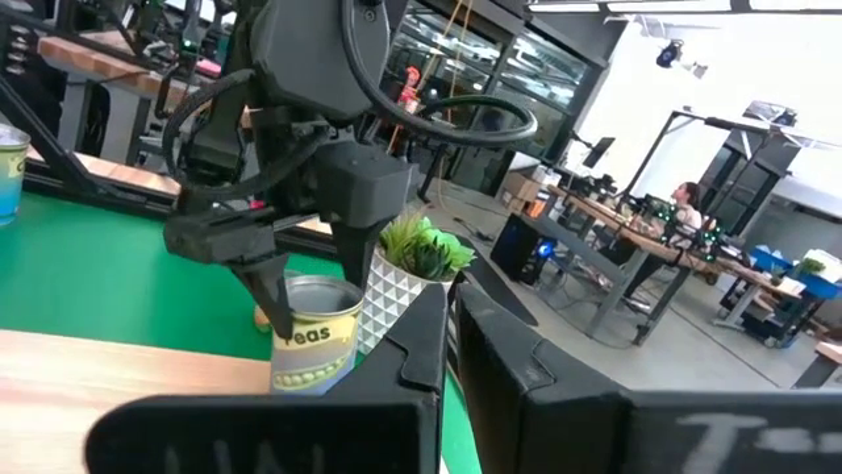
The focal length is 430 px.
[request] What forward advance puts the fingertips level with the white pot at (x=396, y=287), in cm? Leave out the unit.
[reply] 34.8
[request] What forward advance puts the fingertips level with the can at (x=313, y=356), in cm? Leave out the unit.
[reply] 15.9
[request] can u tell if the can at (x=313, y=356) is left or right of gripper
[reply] left
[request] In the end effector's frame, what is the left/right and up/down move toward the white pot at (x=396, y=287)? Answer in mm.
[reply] left 37; down 178
